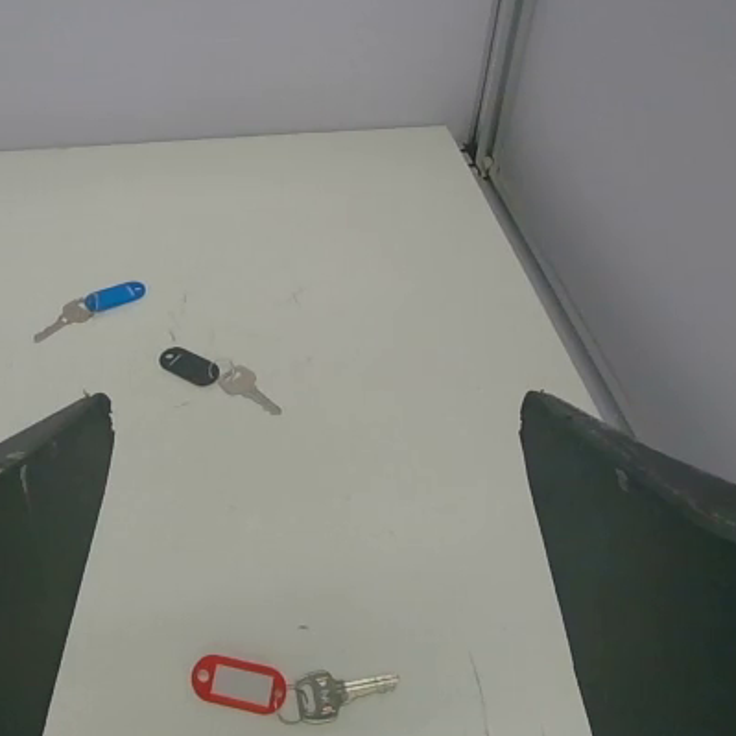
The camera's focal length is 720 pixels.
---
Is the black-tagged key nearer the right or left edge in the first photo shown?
left
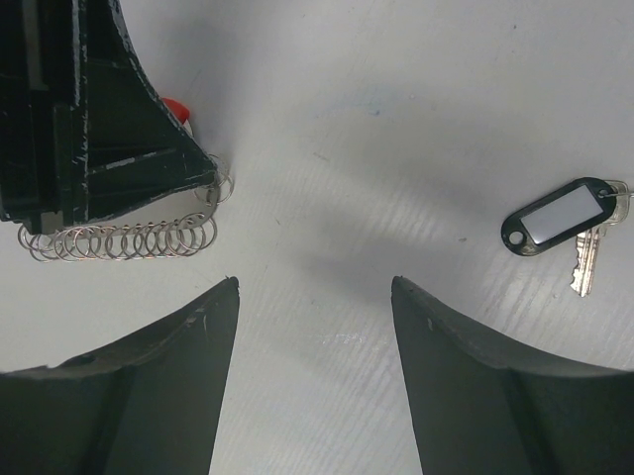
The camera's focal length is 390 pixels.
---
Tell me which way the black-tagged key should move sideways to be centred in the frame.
left
